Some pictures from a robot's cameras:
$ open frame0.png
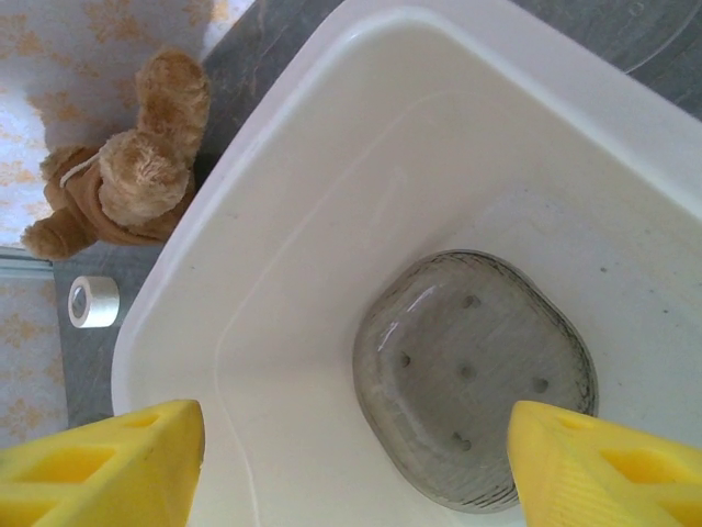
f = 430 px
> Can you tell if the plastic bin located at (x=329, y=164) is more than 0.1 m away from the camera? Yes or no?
yes
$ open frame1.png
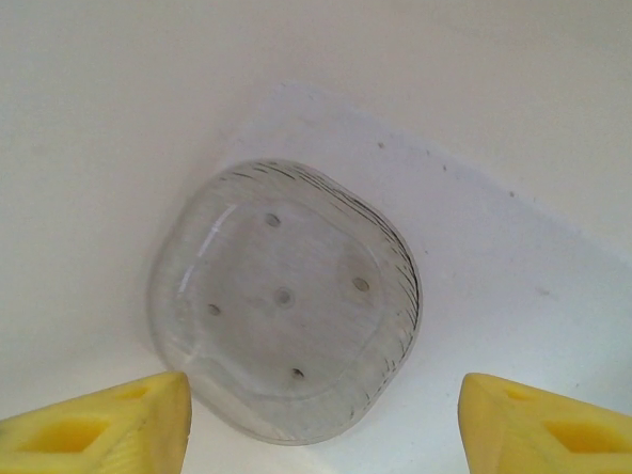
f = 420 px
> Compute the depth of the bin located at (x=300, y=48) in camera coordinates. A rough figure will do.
around 0.24 m
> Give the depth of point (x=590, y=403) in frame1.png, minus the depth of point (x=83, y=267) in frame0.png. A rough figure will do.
-0.42 m
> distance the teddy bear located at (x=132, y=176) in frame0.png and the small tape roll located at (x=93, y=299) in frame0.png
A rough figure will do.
around 0.28 m
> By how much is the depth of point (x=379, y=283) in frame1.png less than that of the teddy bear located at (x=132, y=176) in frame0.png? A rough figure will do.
0.11 m
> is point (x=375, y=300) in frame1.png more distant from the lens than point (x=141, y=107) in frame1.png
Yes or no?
no
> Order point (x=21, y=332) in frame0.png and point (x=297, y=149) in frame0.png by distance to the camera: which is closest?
point (x=297, y=149) in frame0.png
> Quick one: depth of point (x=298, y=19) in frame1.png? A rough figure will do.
around 0.24 m
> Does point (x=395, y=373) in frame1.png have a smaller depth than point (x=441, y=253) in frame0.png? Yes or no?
yes
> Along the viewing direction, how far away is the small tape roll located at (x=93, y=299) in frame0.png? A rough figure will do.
around 0.54 m
